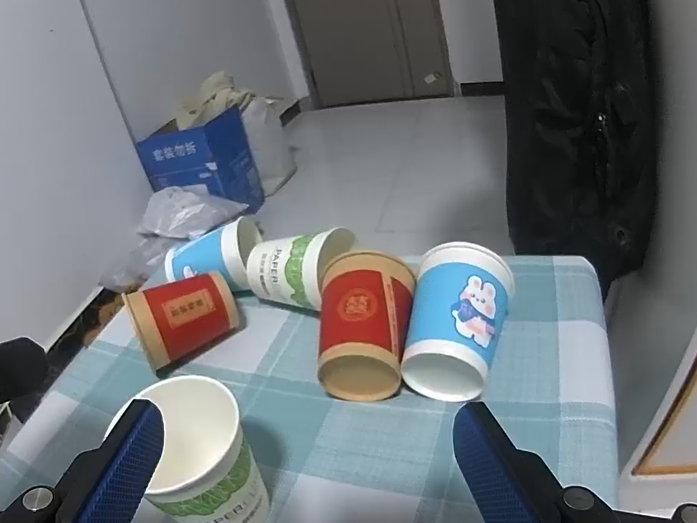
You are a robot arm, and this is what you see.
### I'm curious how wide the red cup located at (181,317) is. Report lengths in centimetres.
5.5 centimetres

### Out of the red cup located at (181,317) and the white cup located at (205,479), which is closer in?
the white cup

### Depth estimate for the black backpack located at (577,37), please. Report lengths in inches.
10.8 inches

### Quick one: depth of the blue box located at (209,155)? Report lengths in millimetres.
1227 millimetres

